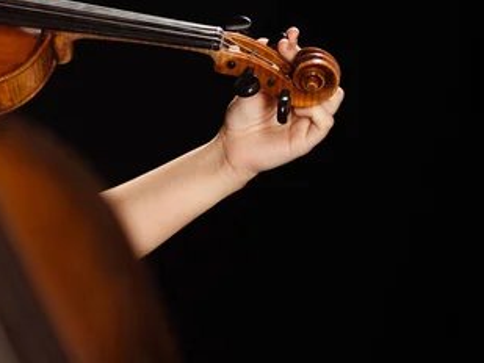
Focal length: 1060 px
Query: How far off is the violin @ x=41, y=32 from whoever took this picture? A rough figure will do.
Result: 855 mm
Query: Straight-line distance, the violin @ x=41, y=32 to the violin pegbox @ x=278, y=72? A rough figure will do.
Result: 193 mm
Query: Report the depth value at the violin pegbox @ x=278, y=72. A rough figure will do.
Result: 836 mm
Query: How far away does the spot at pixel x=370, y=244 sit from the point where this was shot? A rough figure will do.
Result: 1063 mm
